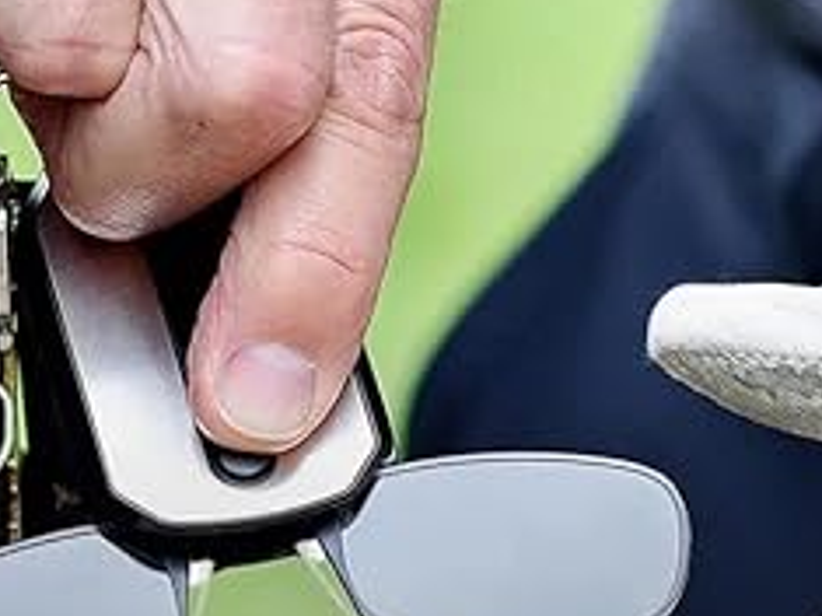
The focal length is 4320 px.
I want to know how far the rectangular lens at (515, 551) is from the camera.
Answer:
approx. 19.6 inches
